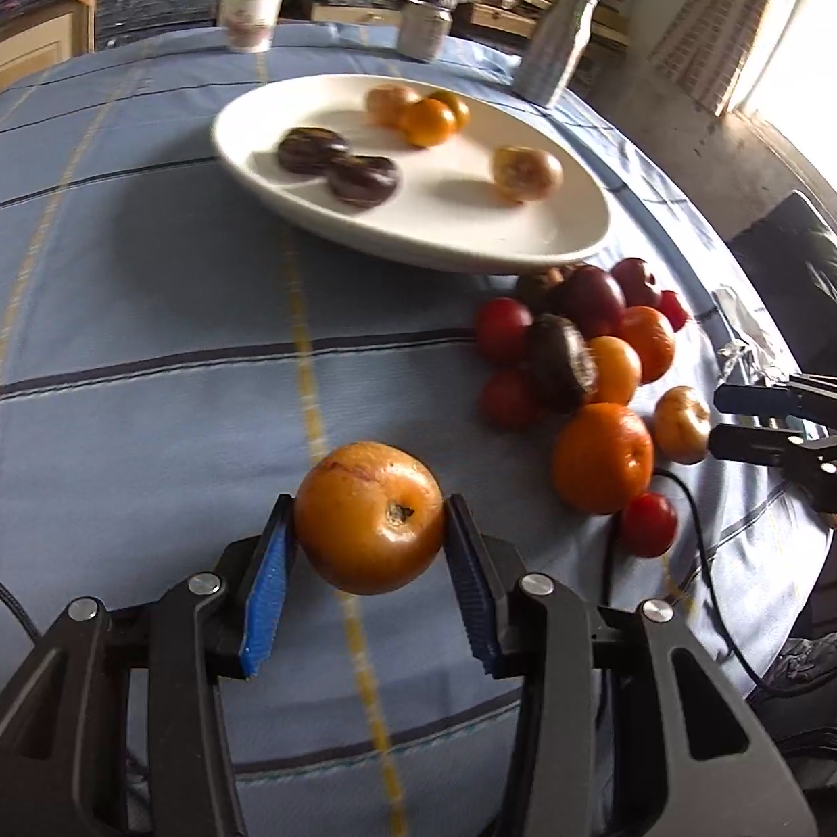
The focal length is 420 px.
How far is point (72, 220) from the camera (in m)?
0.189
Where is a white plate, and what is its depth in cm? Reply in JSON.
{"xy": [444, 218], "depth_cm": 21.6}
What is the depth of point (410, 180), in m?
0.233
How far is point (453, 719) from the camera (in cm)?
11.9
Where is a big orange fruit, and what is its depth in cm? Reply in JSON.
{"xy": [369, 506], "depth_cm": 10.3}
